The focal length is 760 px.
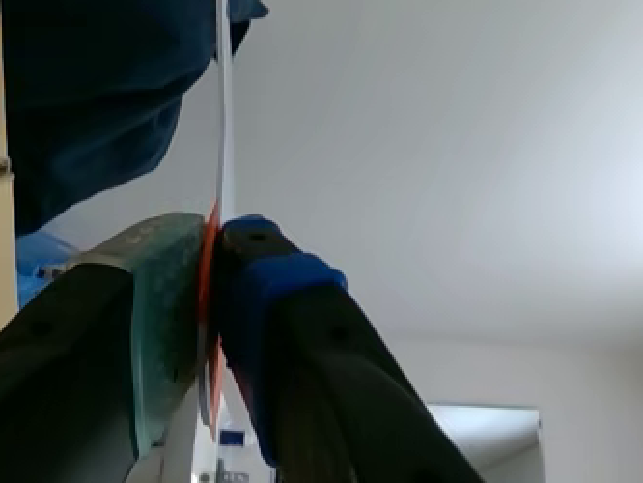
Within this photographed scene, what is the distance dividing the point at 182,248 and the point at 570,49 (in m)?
1.308

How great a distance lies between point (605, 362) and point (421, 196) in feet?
4.068

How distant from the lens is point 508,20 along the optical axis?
4.080 ft

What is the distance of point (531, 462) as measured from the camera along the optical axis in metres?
2.561

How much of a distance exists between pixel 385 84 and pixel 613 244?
85.0 cm

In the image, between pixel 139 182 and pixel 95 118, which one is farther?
pixel 139 182

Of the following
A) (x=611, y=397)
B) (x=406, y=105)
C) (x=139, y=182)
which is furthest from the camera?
(x=611, y=397)

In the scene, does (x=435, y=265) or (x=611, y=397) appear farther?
(x=611, y=397)

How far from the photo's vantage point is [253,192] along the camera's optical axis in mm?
1768

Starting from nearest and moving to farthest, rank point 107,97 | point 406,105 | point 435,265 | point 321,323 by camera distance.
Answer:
point 321,323
point 107,97
point 406,105
point 435,265

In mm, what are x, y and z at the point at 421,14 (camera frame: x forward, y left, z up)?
(1240, -164, 373)

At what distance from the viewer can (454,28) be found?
1.265 meters

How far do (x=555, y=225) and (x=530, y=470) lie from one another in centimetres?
110.1

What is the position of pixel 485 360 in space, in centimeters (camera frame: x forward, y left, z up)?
(259.9, -55.2, -40.1)

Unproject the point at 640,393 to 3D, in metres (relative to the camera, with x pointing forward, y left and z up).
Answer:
(2.577, -1.061, -0.505)

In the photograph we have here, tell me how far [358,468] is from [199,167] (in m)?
1.612

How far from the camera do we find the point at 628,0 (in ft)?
3.929

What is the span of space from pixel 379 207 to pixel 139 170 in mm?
1165

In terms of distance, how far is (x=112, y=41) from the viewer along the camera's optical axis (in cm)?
51.7

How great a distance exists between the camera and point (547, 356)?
2610mm

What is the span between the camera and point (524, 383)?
8.459 ft

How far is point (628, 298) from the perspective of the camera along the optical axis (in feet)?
7.188
